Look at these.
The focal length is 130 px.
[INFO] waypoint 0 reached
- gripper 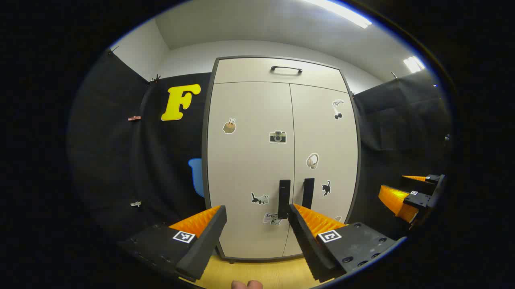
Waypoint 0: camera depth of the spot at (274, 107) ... 0.367 meters
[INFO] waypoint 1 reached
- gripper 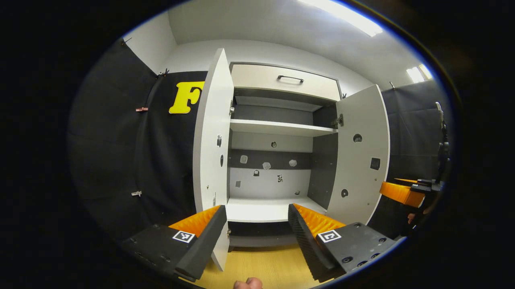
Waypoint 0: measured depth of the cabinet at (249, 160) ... 0.353 meters
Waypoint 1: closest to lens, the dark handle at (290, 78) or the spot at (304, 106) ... the dark handle at (290, 78)
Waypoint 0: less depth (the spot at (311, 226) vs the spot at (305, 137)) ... the spot at (311, 226)
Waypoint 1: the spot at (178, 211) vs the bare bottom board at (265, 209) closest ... the bare bottom board at (265, 209)
